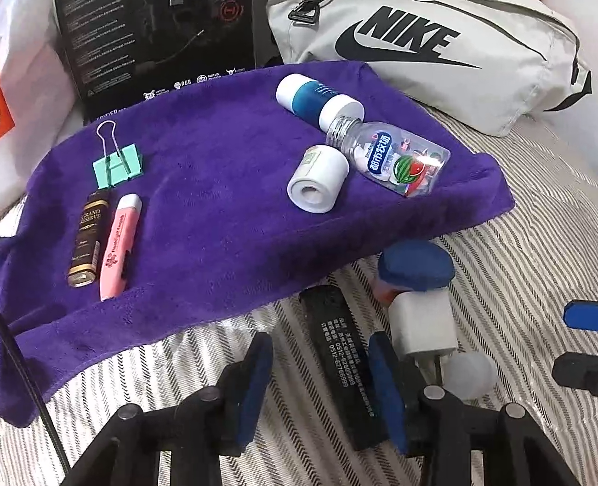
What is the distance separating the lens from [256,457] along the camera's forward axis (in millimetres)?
97

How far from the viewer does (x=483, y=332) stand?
127 millimetres

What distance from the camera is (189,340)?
12.9 centimetres

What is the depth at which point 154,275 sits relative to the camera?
0.145 meters

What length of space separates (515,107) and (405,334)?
10.93 inches

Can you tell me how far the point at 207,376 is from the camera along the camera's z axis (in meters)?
0.119

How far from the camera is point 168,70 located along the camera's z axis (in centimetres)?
24.8

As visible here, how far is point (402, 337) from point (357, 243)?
47 mm

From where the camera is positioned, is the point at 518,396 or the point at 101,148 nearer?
the point at 518,396

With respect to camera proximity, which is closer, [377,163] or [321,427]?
[321,427]

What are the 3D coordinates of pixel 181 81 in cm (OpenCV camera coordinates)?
(-13.6, -18.7, 26.6)

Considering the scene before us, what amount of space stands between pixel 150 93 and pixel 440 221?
0.319 metres

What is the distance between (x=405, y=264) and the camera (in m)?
0.116

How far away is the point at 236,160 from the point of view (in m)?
0.200

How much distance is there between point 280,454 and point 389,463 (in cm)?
5.0

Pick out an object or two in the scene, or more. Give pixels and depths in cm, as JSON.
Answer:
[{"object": "grey Nike bag", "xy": [416, 36], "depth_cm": 20.3}, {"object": "mint binder clip", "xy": [118, 165], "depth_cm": 18.7}, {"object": "watermelon label", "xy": [393, 162], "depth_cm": 16.5}, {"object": "dark brown tube", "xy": [88, 238], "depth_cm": 15.1}, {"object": "translucent white cap", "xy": [469, 374], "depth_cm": 10.0}, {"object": "white charger plug", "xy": [423, 321], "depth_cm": 11.0}]

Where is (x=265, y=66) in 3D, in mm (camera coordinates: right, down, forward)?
(-48, -240, 327)

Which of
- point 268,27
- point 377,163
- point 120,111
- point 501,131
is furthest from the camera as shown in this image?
point 268,27
